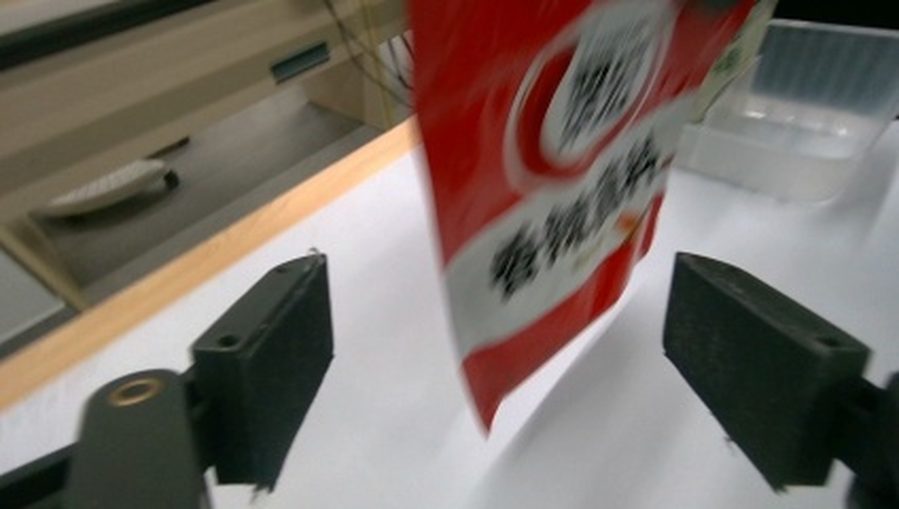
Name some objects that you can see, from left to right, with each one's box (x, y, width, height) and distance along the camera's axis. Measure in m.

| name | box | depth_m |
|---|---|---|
| red snack bag | [409, 0, 344, 428] | 0.153 |
| clear plastic container | [674, 21, 225, 180] | 0.441 |

